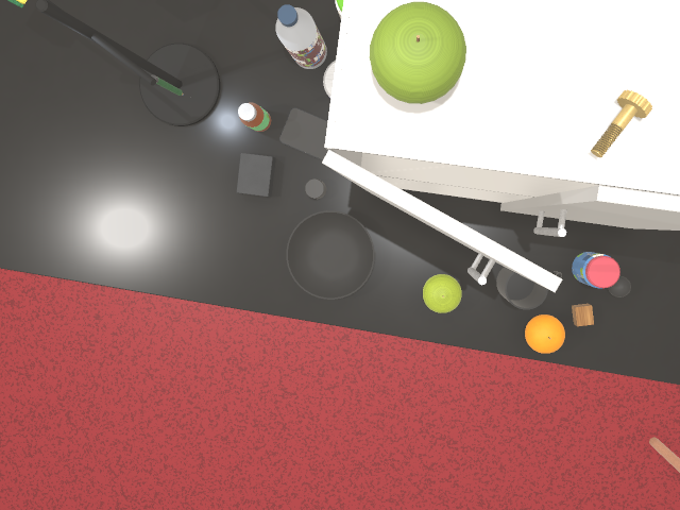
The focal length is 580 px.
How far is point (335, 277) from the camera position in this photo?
1129 mm

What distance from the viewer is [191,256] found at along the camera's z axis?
116.7 centimetres

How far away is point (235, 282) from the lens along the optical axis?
1159mm

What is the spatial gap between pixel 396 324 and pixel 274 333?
759mm

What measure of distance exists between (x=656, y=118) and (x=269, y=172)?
2.421ft

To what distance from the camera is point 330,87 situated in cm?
107.8

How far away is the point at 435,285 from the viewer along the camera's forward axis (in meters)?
1.050

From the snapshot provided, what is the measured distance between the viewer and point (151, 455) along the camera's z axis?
1883mm

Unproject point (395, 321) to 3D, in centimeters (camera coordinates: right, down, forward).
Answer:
(10.9, 12.9, 112.4)

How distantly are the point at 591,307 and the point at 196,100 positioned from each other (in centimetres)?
84.2

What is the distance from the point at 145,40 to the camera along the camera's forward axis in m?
1.152

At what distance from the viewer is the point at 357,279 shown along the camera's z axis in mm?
1107

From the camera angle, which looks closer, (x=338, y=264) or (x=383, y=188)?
(x=383, y=188)

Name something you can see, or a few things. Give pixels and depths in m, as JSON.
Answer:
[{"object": "ball", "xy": [621, 287], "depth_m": 1.029}, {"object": "bolt", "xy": [623, 119], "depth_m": 0.483}, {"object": "block", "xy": [582, 315], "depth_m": 1.055}, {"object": "jar", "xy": [595, 270], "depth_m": 0.978}]

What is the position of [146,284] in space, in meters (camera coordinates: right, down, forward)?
(-0.383, 0.058, 1.182)

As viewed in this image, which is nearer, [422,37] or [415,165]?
[422,37]

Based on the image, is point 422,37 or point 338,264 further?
point 338,264

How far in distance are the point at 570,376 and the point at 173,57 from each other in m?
1.374
